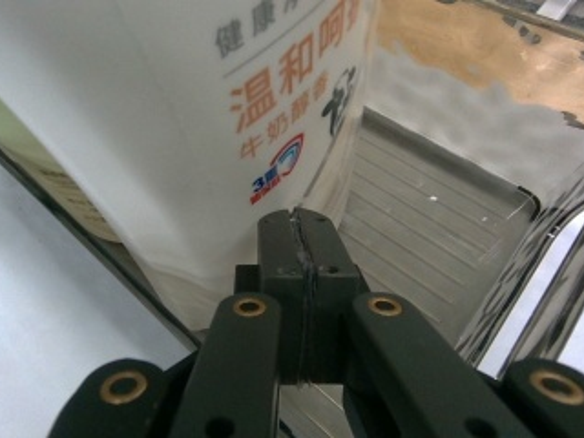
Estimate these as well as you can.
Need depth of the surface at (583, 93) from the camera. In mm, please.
150 mm, roughly.
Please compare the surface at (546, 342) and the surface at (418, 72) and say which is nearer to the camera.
The surface at (546, 342) is closer.
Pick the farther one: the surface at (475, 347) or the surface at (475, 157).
The surface at (475, 157) is deeper.
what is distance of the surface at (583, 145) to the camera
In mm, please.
Its depth is about 161 mm.
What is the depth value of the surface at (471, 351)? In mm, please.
161 mm, roughly.
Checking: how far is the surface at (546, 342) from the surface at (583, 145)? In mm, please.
Somewhere around 103 mm.
